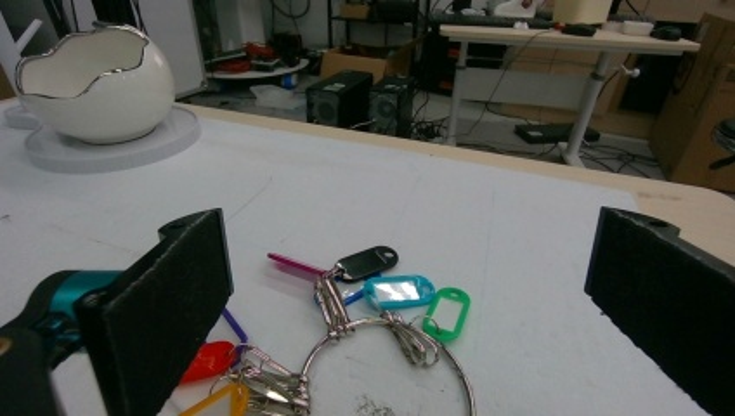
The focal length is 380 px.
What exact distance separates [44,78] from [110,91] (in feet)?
0.345

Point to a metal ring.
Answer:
(390,364)

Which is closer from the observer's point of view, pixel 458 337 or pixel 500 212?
pixel 458 337

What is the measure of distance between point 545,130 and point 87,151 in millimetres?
2179

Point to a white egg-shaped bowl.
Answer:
(85, 82)

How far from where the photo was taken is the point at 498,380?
19.2 centimetres

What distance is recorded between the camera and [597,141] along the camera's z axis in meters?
2.142

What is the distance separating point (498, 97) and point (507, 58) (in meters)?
0.229

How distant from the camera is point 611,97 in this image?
2.206 metres

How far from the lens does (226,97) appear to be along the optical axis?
260.1 cm

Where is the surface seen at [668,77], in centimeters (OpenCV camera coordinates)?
(163.2, -70.7, 203.0)

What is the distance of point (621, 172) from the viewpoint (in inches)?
71.92

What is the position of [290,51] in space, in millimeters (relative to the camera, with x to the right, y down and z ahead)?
(-609, -1229, 2959)

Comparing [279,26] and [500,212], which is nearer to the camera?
[500,212]

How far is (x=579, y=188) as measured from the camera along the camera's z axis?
1.182 ft

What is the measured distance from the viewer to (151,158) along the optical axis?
1.248 feet

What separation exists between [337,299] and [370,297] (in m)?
0.021

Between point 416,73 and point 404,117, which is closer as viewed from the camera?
point 404,117

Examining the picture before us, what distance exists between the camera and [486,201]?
33.4 cm
